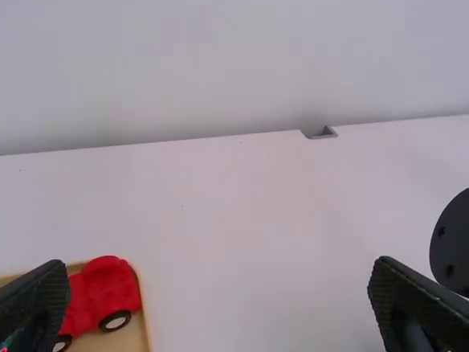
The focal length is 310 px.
fingertip plane to the red car near x=103, y=292 (millimeters)	126
the red car near x=103, y=292 L-R distance from jaws (millimeters; count right as positive)	-102
